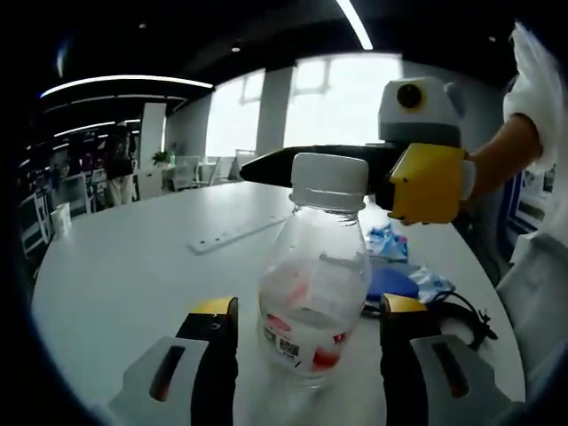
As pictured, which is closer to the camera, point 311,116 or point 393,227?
point 393,227

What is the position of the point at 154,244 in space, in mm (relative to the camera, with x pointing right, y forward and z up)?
(-313, 306, -55)

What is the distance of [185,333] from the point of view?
62 mm

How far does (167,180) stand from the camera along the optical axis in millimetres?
2513

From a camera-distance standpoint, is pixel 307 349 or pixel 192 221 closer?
pixel 307 349

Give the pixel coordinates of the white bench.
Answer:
(123,267)

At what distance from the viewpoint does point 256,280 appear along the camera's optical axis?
0.859 feet

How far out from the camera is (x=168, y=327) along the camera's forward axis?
14.5 cm

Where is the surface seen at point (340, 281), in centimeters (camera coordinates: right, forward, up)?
(1.5, 7.2, -2.5)

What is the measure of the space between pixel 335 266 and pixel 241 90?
4.17m

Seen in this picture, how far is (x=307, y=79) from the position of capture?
2349 millimetres

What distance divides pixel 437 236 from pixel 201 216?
29.09 inches

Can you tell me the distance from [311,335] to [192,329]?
5.6 centimetres

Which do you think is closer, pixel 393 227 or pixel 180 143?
pixel 393 227

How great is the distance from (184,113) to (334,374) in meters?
6.32

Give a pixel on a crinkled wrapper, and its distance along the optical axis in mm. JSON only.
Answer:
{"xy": [387, 240], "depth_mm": 348}

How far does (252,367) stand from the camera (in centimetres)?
13.0

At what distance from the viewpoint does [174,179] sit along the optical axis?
8.061 feet

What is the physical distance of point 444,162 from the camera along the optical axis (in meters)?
0.04
